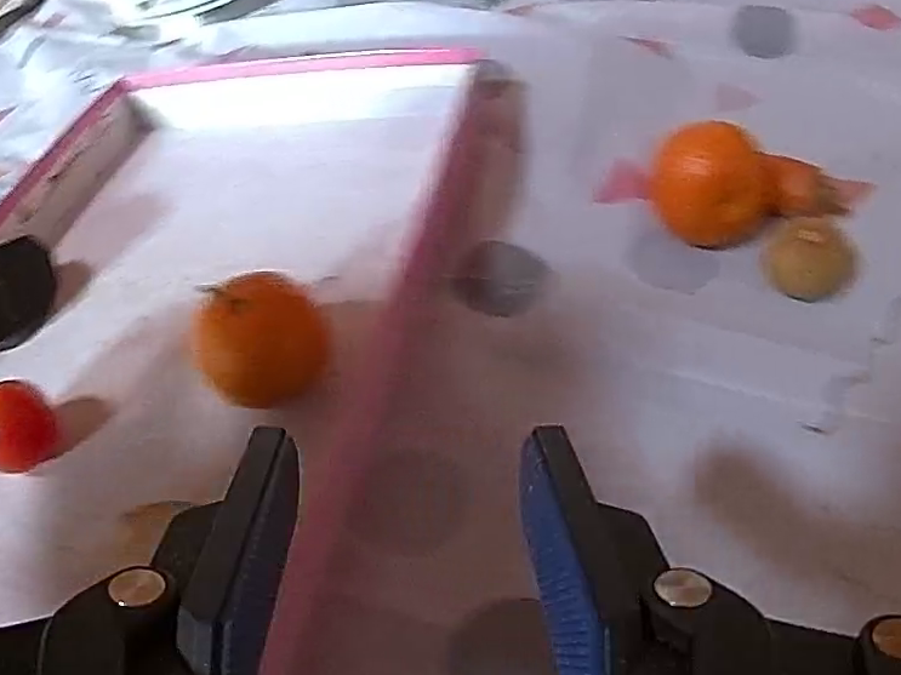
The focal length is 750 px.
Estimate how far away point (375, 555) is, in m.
0.17
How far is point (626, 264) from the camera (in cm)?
23.2
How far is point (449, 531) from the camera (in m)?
0.18
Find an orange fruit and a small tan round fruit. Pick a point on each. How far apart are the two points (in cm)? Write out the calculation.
Orange fruit: pixel (257, 327), depth ≈ 19.3 cm
Small tan round fruit: pixel (810, 256), depth ≈ 19.9 cm
Gap in the image plane ≈ 16.0 cm
Depth gap = 19.9 - 19.3 = 0.6 cm
Distance = √(gap in the image plane² + depth gap²) = √(16.0² + 0.6²) = 16.0 cm
